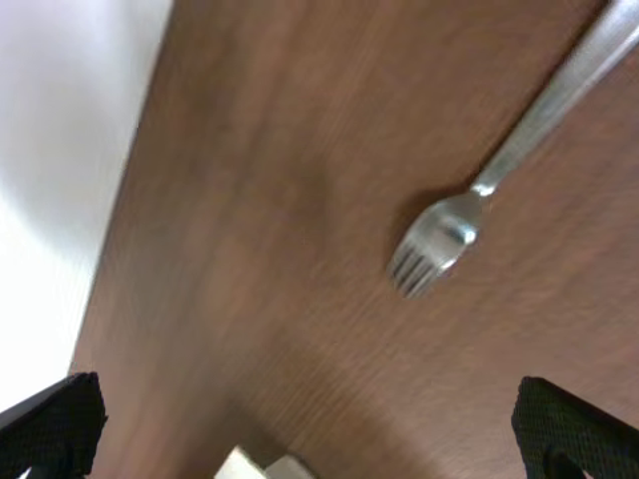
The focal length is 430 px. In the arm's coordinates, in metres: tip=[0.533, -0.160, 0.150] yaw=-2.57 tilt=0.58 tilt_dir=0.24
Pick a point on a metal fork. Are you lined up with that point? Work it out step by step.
Metal fork: at (439, 234)
Where the gripper would land: (461, 248)
Error right in the image ≈ -0.011 m
Error up in the image ≈ 0.006 m
Image right, in the arm's axes = (cos(yaw), sin(yaw)) = (cos(-2.57), sin(-2.57)) = (-0.841, -0.541)
Image up, in the arm's axes = (-sin(yaw), cos(yaw)) = (0.541, -0.841)
Move = error right × image right + error up × image up = -0.011 × (-0.841, -0.541) + 0.006 × (0.541, -0.841) = (0.012, 0.001) m
Goal = tip + move = (0.533, -0.160) + (0.012, 0.001) = (0.545, -0.159) m
Length of the move = √(0.012² + 0.001²) = 0.012 m
Lined up (within 0.02 m)? 0.012 < 0.02, so yes
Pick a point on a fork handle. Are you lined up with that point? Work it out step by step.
Fork handle: at (626, 27)
Where the gripper would land: (461, 248)
Error right in the image ≈ 0.053 m
Error up in the image ≈ 0.095 m
Image right, in the arm's axes = (cos(yaw), sin(yaw)) = (cos(-2.57), sin(-2.57)) = (-0.841, -0.541)
Image up, in the arm's axes = (-sin(yaw), cos(yaw)) = (0.541, -0.841)
Move = error right × image right + error up × image up = 0.053 × (-0.841, -0.541) + 0.095 × (0.541, -0.841) = (0.007, -0.109) m
Goal = tip + move = (0.533, -0.160) + (0.007, -0.109) = (0.540, -0.269) m
Length of the move = √(0.007² + (-0.109)²) = 0.109 m
Lined up (within 0.02 m)? 0.109 ≥ 0.02, so no
